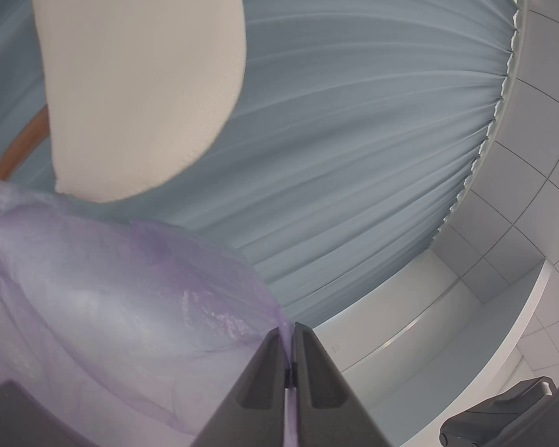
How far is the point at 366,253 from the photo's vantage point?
132.5 cm

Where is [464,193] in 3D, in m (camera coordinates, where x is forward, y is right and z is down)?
(1.580, 1.855, -0.301)

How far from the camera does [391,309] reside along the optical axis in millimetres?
1992

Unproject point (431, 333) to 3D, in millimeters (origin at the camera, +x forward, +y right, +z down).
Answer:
(1712, 1646, 1201)

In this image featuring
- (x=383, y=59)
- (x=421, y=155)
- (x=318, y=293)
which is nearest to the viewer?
(x=383, y=59)

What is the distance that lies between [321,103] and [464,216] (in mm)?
2201

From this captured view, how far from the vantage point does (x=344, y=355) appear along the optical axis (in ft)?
6.086

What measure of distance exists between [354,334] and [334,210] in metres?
1.767

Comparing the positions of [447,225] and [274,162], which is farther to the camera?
[447,225]

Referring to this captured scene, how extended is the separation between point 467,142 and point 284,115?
1.408 metres

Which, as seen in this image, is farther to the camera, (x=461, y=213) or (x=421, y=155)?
(x=461, y=213)

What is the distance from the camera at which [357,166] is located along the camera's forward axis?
0.745m

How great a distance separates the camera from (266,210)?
72.4 cm

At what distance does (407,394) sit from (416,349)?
48.1cm

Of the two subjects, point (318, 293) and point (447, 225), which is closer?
point (318, 293)

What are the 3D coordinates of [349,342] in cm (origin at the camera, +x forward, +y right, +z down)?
(191.9, 74.6, 128.0)

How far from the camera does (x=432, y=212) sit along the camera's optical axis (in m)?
1.498

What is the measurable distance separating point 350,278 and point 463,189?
1517 millimetres

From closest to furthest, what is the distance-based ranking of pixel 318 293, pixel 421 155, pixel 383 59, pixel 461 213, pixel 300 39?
pixel 300 39 → pixel 383 59 → pixel 421 155 → pixel 318 293 → pixel 461 213

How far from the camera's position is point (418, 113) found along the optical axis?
2.139ft

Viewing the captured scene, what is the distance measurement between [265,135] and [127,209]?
447 millimetres

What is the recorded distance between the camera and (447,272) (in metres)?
2.030

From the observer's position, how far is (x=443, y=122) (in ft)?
2.573
